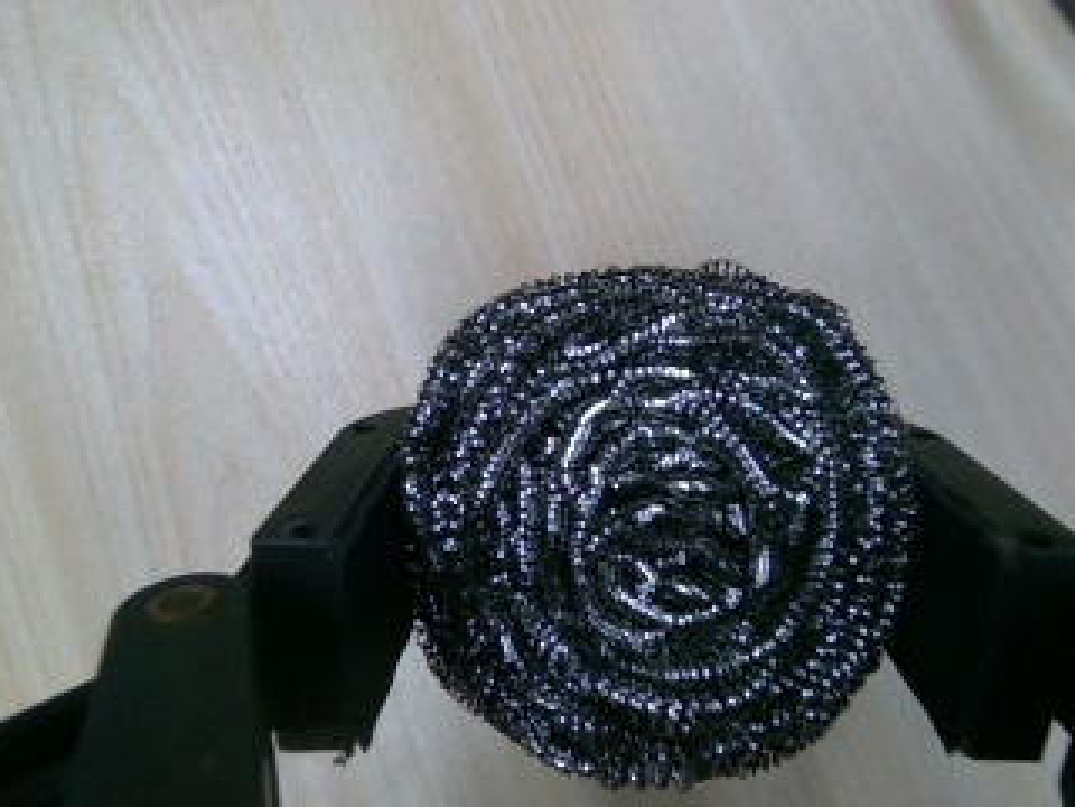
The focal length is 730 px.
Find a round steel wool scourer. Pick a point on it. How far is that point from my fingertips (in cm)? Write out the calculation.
Where the fingertips would meet: at (617, 445), depth ≈ 11.2 cm
Round steel wool scourer: at (656, 489), depth ≈ 6.4 cm
Forward = object depth - fingertip depth = 6.4 - 11.2 = -4.8 cm
Right of the fingertips ≈ 0.0 cm
Down from the fingertips ≈ 0.1 cm
Total distance = √(forward² + right² + down²) = √((-4.8)² + 0.0² + 0.1²) = 4.8 cm
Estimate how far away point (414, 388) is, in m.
0.134
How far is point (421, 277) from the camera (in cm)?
13.4
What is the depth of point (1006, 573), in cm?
6.1
